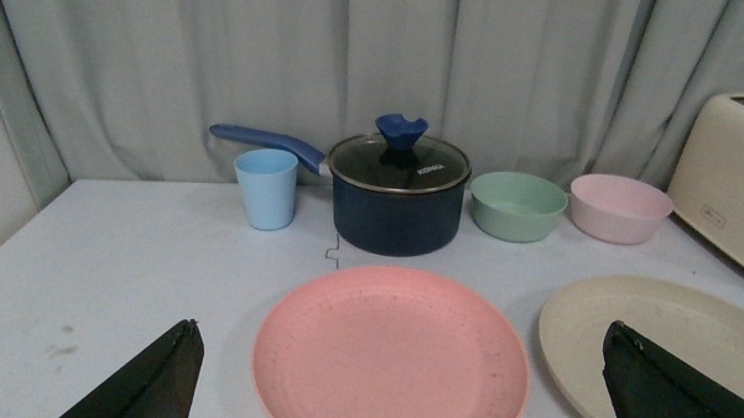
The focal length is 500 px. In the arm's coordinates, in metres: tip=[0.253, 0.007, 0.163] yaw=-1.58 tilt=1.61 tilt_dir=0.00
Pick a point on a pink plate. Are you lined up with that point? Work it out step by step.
Pink plate: at (390, 366)
Spot straight below the gripper: below the picture
Offset right in the picture ≈ 0.037 m
Offset up in the picture ≈ 0.245 m
Picture right, in the arm's axes = (cos(yaw), sin(yaw)) = (cos(-1.58), sin(-1.58)) = (-0.009, -1.000)
Picture up, in the arm's axes = (-sin(yaw), cos(yaw)) = (1.000, -0.009)
Move = offset right × picture right + offset up × picture up = 0.037 × (-0.009, -1.000) + 0.245 × (1.000, -0.009) = (0.245, -0.039) m
New position = tip + move = (0.253, 0.007) + (0.245, -0.039) = (0.498, -0.032) m
Distance to move = √(0.245² + (-0.039)²) = 0.248 m
Lined up (within 0.02 m)? 0.248 ≥ 0.02, so no
